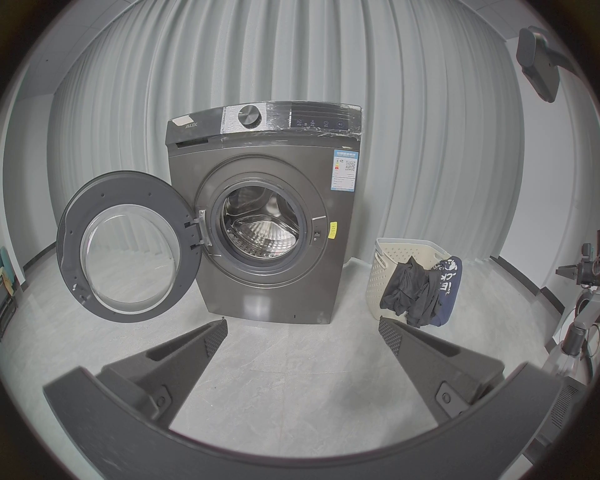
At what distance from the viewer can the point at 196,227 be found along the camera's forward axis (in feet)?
1.519

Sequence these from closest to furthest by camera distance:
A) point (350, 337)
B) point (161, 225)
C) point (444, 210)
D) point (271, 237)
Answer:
point (161, 225)
point (350, 337)
point (271, 237)
point (444, 210)

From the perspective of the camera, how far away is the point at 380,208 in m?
0.988

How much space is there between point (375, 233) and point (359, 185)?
355 millimetres

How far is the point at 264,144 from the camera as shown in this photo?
1.268ft

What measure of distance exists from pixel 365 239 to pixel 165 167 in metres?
1.522

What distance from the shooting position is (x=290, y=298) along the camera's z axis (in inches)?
24.23

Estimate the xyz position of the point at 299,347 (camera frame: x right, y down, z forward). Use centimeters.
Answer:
(-0.1, 44.8, 60.2)

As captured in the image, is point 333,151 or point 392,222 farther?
point 392,222

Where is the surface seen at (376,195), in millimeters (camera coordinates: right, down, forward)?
(501, -290, 983)

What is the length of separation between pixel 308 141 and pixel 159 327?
1.008 metres

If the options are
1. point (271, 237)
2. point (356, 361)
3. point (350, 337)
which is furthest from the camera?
point (271, 237)

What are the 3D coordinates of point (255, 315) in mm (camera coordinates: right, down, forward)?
(-198, 337, 675)

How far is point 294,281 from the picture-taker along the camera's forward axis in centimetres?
57.8

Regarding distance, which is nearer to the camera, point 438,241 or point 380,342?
point 380,342

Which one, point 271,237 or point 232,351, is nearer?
point 232,351

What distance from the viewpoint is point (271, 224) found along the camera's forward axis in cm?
81.2

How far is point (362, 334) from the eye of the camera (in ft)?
2.144

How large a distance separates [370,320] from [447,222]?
111.7 centimetres

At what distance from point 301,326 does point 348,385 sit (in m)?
0.326

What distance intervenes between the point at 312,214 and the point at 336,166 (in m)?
0.154

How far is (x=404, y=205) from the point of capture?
970 millimetres

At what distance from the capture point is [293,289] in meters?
0.594
